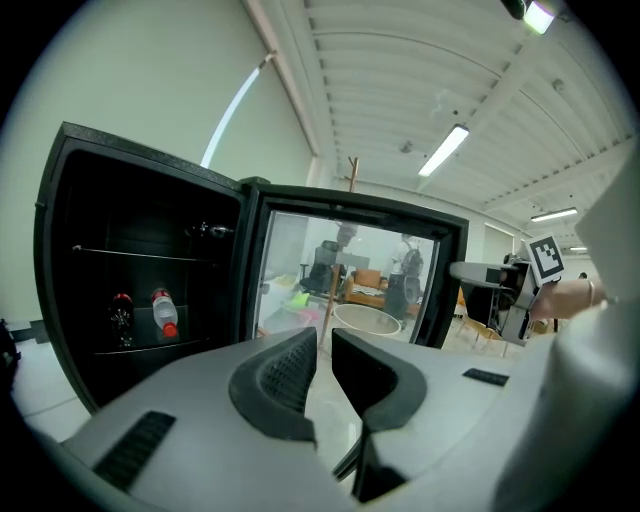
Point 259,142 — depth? I'd estimate 1.11 m.
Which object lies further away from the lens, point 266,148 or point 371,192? It's point 371,192.
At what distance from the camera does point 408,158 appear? Point 408,158 sits about 2.27 m away.
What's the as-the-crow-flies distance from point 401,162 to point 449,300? I'd say 3.20 m.
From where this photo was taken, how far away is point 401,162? Point 401,162 sits about 2.45 m away.
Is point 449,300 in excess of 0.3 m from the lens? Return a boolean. false
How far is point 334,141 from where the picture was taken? About 2.37 m from the camera.
